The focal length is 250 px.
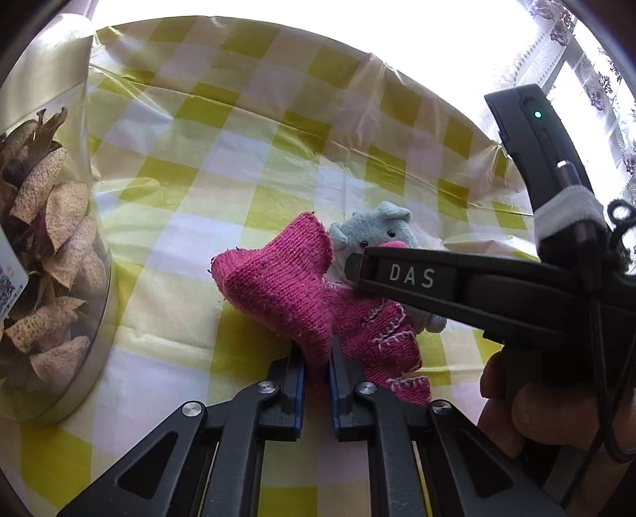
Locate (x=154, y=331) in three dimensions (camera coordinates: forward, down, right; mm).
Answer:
(107, 30, -84)

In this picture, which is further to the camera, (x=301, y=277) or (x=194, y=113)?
(x=194, y=113)

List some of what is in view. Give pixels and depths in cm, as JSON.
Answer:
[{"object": "yellow checked tablecloth", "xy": [198, 167], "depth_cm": 19.0}, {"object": "small grey plush animal", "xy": [373, 235], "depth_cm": 13.7}, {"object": "pink knitted cloth", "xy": [278, 290], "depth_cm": 9.1}]

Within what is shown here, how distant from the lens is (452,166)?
0.295 meters

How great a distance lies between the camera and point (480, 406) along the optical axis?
14.9 centimetres

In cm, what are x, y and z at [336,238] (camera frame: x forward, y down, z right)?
(13.3, -2.0, 1.3)

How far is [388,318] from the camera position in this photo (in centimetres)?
12.1

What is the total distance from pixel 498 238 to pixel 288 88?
0.330 meters

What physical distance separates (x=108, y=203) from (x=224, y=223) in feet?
0.338

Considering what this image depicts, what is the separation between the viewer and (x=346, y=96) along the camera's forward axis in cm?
23.6

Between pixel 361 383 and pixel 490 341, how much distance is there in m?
0.216

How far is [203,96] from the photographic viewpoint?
0.648 ft

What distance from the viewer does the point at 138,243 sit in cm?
13.2

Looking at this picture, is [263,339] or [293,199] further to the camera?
[293,199]

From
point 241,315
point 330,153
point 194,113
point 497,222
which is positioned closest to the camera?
point 241,315

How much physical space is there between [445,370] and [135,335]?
209 mm

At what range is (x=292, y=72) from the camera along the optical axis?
213 mm

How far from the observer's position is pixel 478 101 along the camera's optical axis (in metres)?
0.266
